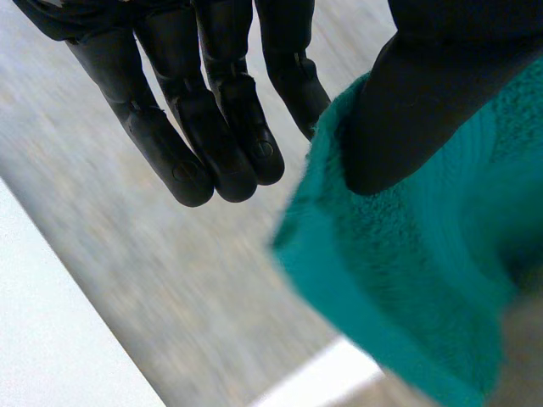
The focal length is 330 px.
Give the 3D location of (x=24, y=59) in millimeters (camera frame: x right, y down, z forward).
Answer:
(-393, -232, 523)

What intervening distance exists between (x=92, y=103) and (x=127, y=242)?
0.750ft

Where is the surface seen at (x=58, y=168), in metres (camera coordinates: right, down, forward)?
(-0.340, -0.060, 0.524)

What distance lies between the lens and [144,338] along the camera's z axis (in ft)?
1.696

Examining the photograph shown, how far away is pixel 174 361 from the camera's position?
518mm

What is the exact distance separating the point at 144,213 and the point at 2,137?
0.251 meters

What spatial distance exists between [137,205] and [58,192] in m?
0.125

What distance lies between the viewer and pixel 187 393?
518mm

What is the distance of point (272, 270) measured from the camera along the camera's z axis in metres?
0.534

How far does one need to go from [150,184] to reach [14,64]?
28.5cm

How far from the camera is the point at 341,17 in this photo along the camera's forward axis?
1.841 ft

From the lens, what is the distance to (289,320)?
53.2 cm

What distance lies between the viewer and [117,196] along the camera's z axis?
1.732ft

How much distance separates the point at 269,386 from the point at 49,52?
638 mm

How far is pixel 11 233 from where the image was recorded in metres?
0.499

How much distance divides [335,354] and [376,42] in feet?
1.692

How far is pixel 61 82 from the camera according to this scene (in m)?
0.527

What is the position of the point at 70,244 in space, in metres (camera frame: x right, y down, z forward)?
(-0.317, 0.060, 0.520)
